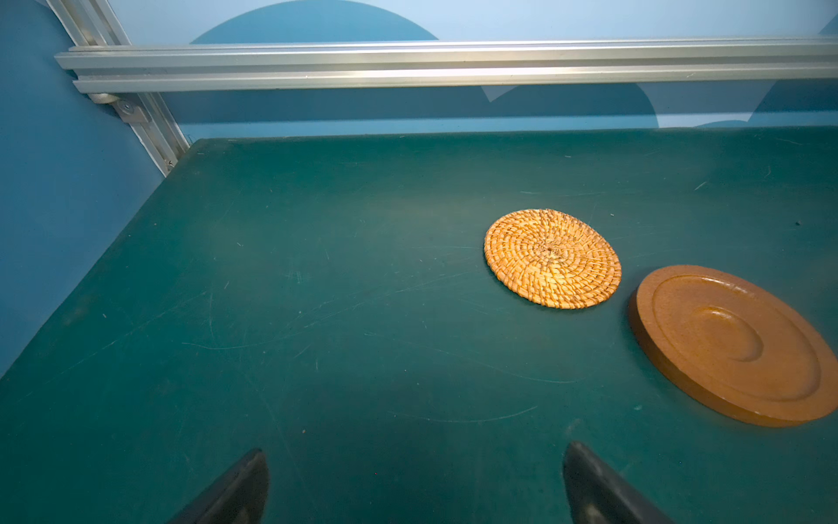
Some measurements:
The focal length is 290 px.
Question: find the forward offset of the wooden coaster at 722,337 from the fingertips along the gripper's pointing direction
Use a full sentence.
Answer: In the pointing direction, the distance still to close between the jaws and the wooden coaster at 722,337 is 9.1 centimetres.

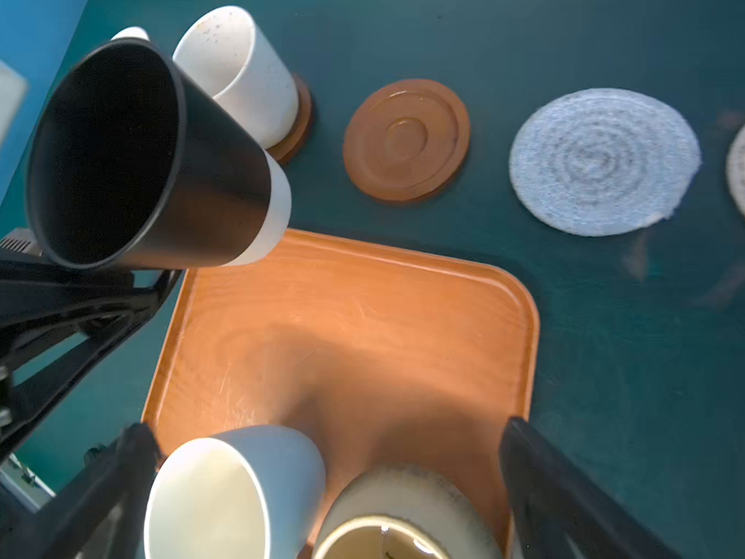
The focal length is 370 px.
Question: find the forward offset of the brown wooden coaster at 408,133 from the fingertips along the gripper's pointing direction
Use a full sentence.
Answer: In the pointing direction, the distance still to close between the jaws and the brown wooden coaster at 408,133 is 26.2 centimetres.

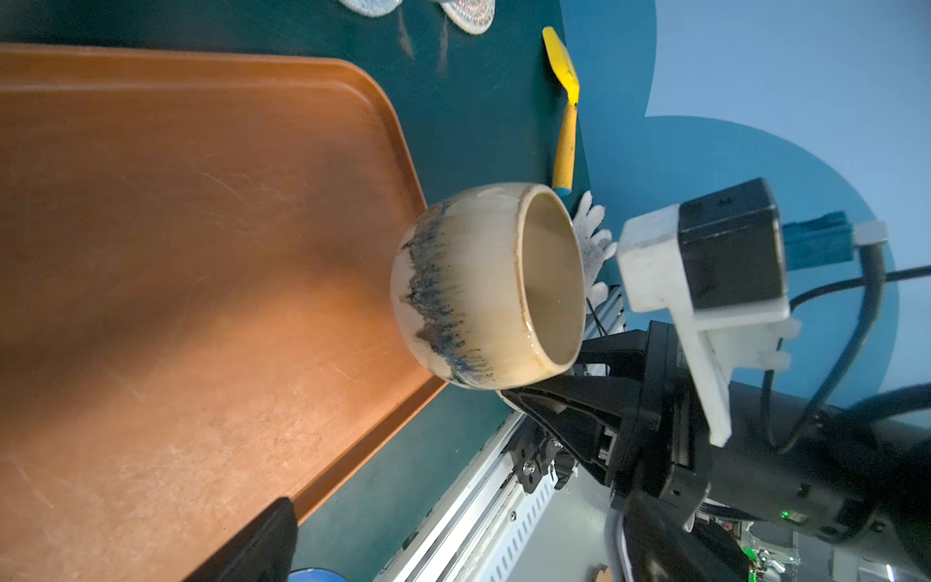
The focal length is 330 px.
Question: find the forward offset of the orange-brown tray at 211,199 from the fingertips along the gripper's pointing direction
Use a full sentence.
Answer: In the pointing direction, the distance still to close between the jaws and the orange-brown tray at 211,199 is 11.0 centimetres.

